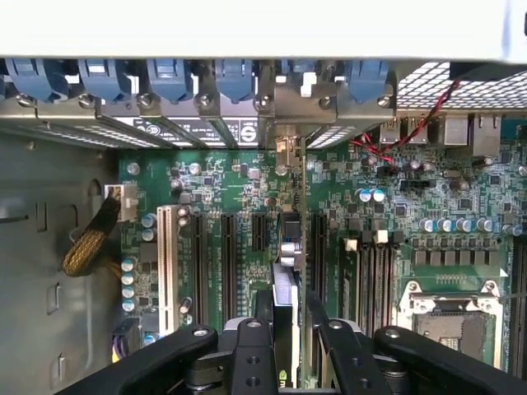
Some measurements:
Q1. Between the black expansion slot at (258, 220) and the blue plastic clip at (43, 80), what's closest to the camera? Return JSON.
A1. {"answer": "blue plastic clip"}

